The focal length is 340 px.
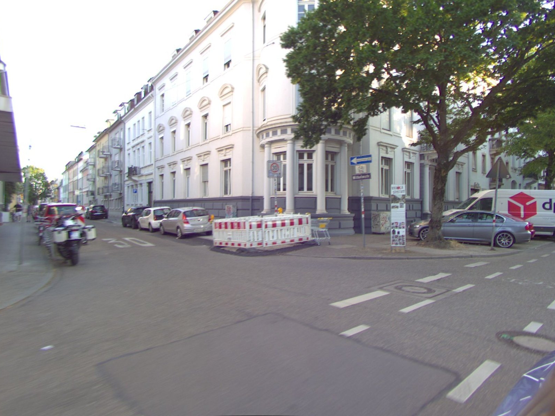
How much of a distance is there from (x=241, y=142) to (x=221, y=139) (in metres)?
2.44

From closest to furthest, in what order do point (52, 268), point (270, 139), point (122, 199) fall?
point (52, 268) < point (270, 139) < point (122, 199)

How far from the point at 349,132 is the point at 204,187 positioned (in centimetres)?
1103

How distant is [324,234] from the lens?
16266 mm

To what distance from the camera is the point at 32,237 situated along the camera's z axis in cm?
1521

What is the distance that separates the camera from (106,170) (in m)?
50.6

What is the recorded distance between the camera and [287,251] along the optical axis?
1196cm

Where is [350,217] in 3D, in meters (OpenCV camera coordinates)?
(3.61, 0.47, 17.34)

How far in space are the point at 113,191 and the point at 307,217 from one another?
36125 millimetres

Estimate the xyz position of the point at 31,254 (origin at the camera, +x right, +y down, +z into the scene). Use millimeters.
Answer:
(-7466, 1366, 10038)

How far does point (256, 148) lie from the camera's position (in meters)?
19.2

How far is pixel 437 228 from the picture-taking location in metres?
13.3

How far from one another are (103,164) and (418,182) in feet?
153

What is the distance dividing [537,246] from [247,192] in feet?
43.6

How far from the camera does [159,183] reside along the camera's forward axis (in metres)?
30.8

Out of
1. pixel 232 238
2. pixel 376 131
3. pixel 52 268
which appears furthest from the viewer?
pixel 376 131

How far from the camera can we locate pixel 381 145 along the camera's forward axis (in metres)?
19.4

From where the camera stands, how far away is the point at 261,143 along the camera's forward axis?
18359 mm

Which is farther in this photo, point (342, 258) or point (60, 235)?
point (342, 258)

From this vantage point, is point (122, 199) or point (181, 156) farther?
point (122, 199)

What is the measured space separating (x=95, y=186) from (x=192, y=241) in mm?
50797

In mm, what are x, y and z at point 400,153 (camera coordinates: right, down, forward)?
(7310, -3156, 20977)

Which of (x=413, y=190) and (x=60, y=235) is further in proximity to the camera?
(x=413, y=190)
